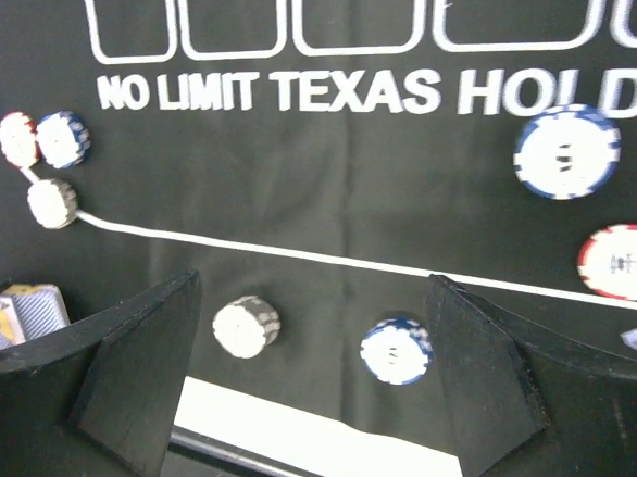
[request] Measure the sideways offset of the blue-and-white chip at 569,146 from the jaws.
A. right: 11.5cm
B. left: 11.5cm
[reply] A. right: 11.5cm
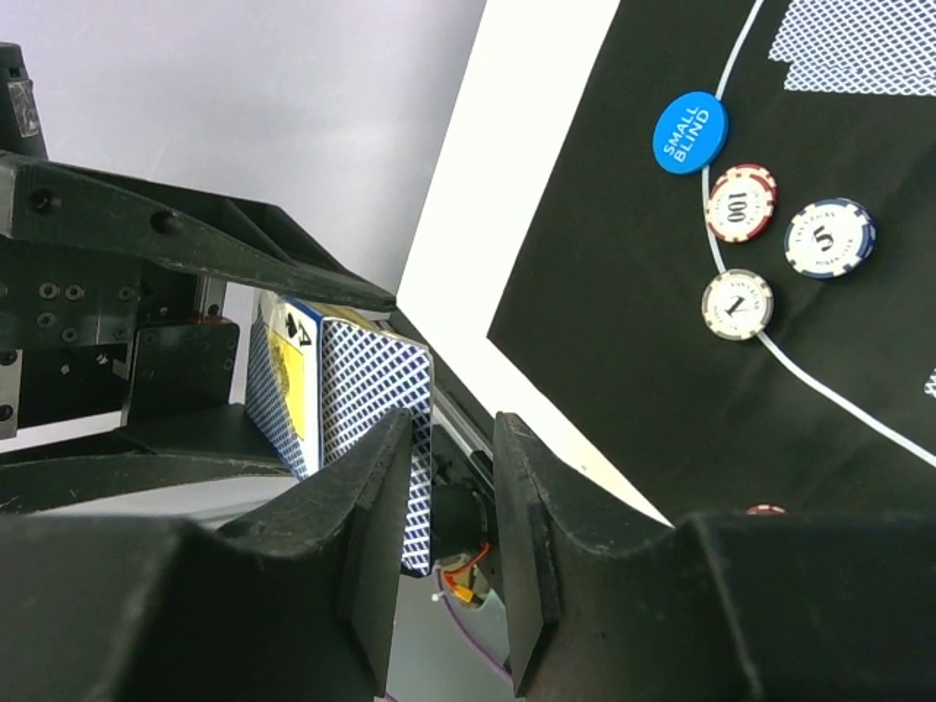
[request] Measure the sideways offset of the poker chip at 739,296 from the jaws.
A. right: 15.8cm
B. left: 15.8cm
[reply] A. right: 15.8cm
